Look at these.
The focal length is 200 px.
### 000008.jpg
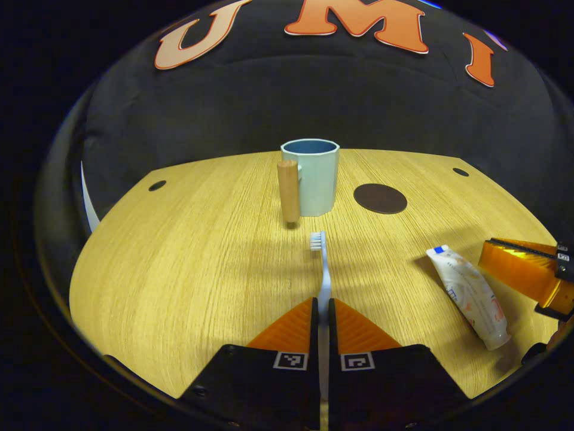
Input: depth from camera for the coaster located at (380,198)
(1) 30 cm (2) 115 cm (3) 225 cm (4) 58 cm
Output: 1
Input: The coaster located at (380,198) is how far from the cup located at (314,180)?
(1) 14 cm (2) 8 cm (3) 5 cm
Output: 1
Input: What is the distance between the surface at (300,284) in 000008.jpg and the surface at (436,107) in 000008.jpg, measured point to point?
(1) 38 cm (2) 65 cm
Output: 2
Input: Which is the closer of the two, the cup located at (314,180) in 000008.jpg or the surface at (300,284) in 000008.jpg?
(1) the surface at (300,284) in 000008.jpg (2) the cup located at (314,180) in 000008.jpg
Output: 1
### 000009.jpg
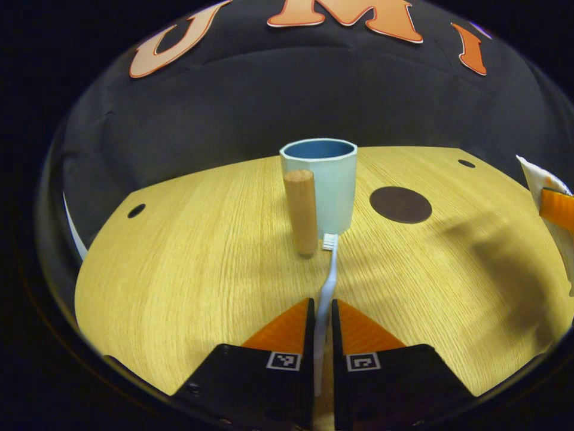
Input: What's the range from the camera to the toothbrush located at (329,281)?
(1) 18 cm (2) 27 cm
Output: 1
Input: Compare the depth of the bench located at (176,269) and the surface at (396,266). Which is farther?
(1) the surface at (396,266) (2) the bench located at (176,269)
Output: 2
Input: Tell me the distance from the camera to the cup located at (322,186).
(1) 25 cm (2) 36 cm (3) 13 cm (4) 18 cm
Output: 4
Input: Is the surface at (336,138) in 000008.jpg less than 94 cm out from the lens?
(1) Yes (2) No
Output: 1
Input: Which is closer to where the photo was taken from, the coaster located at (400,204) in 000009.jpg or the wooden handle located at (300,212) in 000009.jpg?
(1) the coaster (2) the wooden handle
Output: 2
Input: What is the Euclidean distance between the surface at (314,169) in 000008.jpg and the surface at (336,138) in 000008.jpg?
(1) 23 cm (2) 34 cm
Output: 2
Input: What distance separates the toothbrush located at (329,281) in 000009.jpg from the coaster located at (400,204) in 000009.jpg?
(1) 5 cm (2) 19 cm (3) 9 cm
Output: 2
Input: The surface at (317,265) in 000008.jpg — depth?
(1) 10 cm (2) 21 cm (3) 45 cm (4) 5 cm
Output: 2
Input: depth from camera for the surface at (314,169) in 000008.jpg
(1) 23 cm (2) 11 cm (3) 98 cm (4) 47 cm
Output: 1
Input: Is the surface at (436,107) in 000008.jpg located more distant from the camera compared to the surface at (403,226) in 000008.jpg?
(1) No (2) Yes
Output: 2
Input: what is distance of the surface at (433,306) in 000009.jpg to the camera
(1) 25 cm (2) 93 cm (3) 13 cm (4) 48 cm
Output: 3
